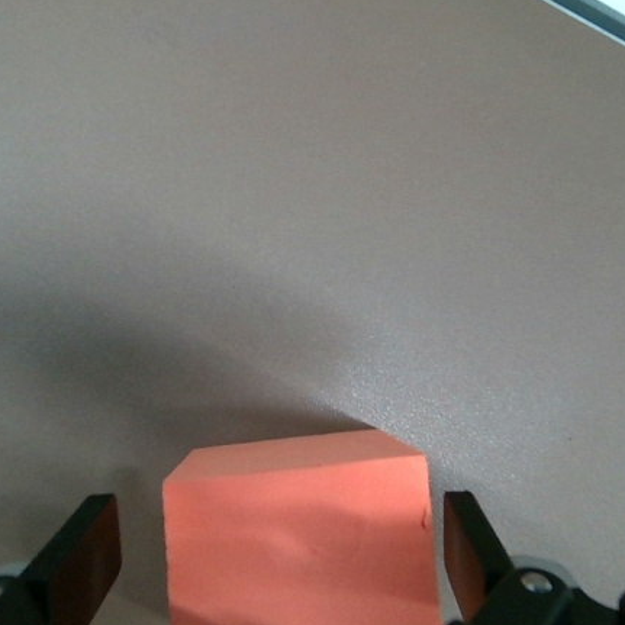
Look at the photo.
Euclidean distance to the orange block from fingertips (centimeters)	3.9
